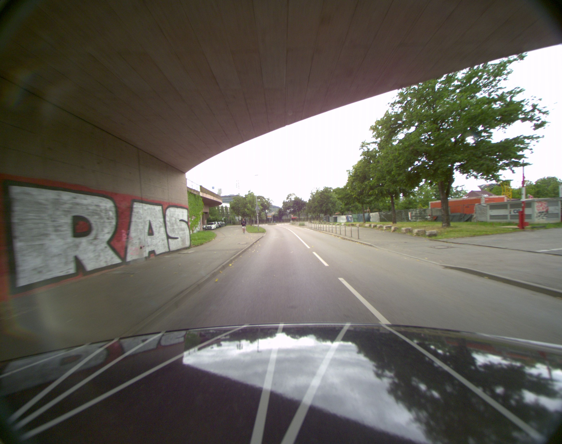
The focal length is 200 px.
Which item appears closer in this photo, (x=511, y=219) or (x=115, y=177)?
(x=115, y=177)

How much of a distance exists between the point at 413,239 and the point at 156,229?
14.2 m

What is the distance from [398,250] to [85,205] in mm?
12107

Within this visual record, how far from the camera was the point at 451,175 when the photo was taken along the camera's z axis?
48.2 feet

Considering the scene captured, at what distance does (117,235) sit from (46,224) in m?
2.02

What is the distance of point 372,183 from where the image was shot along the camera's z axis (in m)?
16.9

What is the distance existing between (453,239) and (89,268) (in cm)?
1588

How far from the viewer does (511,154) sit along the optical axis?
34.3 ft

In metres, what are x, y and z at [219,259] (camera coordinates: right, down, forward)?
(-2.68, 1.50, 8.50)

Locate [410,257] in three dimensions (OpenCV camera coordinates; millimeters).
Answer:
(5197, 1353, 8014)

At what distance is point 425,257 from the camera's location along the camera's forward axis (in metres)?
7.80

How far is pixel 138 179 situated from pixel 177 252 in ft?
13.6

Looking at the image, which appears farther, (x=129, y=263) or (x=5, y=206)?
(x=129, y=263)

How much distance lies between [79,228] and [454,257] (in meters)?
12.1

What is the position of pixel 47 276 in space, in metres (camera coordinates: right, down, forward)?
(-5.47, 1.22, 4.61)

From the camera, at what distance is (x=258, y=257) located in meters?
9.44

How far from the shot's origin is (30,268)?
169 inches

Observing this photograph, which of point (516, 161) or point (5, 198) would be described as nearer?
point (5, 198)

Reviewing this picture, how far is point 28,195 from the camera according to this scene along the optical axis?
4.34 metres

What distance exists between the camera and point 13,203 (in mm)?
4085

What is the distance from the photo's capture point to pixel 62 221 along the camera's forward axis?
4.97 metres

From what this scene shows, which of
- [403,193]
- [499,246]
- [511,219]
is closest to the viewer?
[499,246]

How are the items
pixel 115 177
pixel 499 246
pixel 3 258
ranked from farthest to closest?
pixel 499 246, pixel 115 177, pixel 3 258
